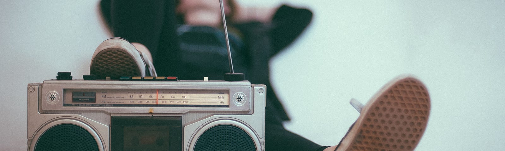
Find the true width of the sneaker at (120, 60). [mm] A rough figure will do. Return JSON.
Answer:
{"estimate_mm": 81}
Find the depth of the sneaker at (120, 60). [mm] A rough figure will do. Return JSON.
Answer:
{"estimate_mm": 669}
